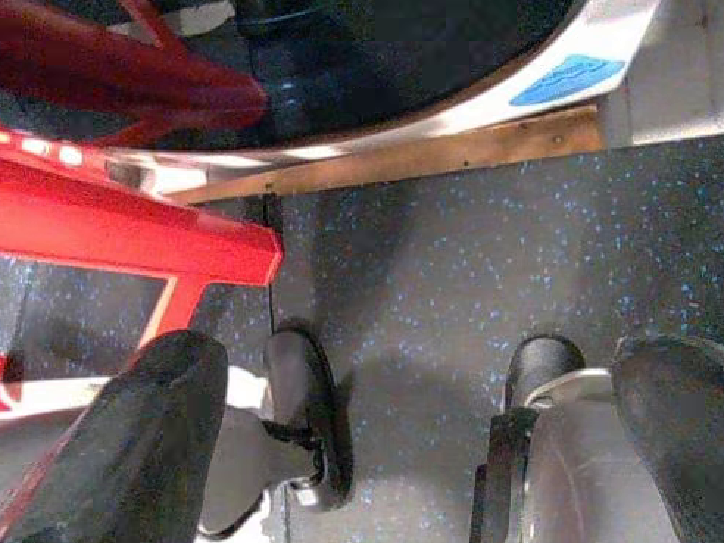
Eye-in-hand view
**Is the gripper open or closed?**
It is open.

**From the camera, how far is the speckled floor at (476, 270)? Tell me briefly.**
About 598 mm from the camera.

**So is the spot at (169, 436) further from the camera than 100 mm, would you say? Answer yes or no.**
no

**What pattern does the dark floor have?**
It is scattered with small blue and pale specks.

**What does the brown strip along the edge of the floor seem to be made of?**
Wood.

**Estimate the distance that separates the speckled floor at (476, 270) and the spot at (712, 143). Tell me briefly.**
Just about 235 mm.

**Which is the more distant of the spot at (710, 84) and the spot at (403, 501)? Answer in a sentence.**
My answer is the spot at (710, 84).

